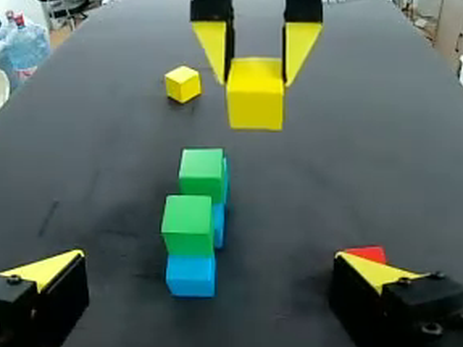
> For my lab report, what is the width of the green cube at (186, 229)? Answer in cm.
3.2
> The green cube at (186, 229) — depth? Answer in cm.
20.6
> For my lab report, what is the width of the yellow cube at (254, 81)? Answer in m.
0.030
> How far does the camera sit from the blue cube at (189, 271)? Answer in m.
0.211
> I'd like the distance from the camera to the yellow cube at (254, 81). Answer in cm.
18.5
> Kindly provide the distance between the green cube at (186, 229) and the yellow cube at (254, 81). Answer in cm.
9.9
